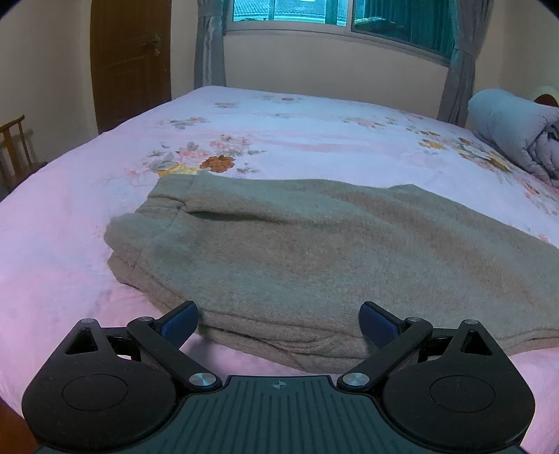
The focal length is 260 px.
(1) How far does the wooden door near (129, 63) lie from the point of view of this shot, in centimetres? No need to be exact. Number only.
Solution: 136
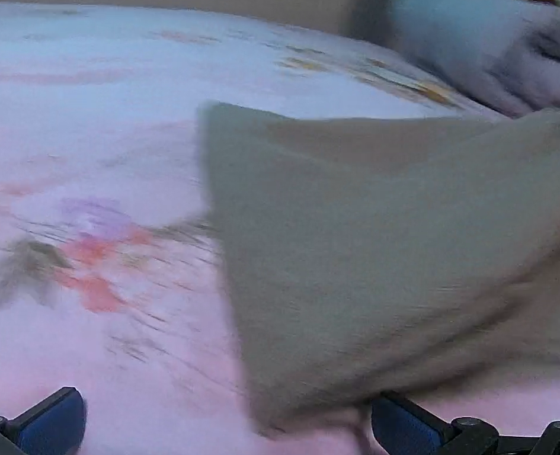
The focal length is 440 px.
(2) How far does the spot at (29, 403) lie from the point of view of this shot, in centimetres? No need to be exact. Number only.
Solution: 12
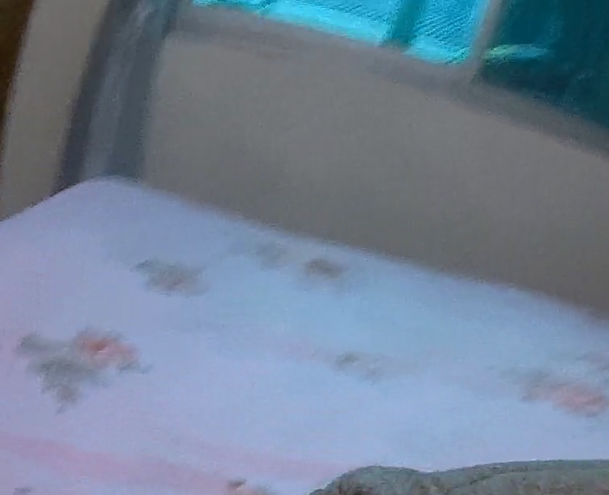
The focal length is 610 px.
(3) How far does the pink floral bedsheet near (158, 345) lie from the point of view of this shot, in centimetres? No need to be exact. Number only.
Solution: 50
